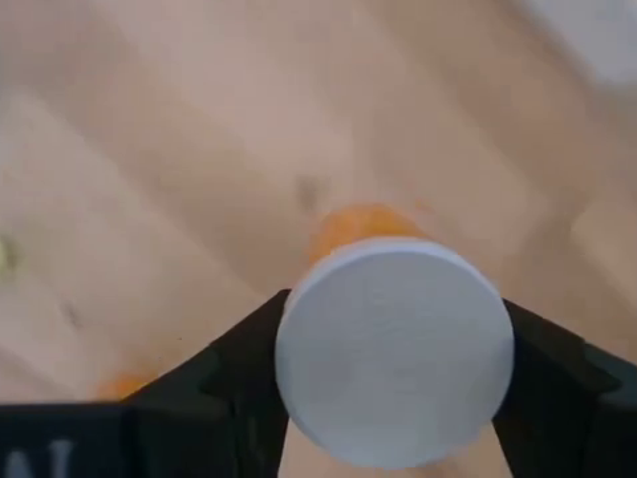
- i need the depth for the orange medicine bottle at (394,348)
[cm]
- approximately 7.7 centimeters
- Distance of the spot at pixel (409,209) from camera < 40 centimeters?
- yes
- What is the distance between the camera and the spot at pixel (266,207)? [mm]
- approximately 213 millimeters
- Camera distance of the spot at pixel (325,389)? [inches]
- approximately 3.1 inches
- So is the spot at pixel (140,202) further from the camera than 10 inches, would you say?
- no
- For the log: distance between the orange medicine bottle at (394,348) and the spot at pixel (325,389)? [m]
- approximately 0.015 meters
